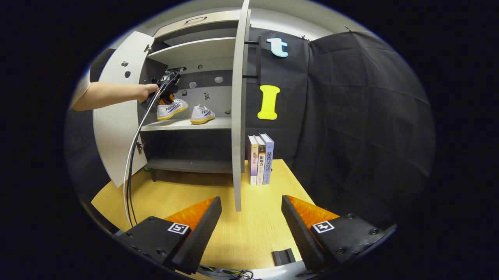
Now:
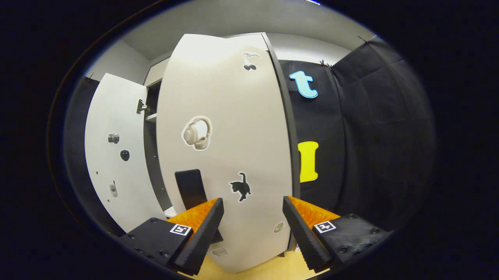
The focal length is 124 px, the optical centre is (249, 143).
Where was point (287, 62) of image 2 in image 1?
[270, 31]
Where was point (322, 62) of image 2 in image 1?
[303, 36]
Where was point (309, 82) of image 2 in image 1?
[283, 46]
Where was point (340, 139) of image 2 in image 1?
[303, 93]
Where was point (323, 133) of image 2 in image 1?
[287, 83]
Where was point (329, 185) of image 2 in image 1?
[289, 130]
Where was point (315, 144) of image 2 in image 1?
[277, 89]
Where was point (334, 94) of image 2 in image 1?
[305, 59]
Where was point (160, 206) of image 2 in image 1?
[140, 120]
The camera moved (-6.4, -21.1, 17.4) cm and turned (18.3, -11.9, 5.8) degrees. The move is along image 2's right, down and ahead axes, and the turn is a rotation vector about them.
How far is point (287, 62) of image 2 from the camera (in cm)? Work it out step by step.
Same point in image 1: (270, 31)
Lens distortion: too large to triangulate
Estimated depth ≈ 77.4 cm
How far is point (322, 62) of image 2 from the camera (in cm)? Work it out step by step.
Same point in image 1: (303, 36)
Lens distortion: too large to triangulate
Estimated depth ≈ 77.4 cm
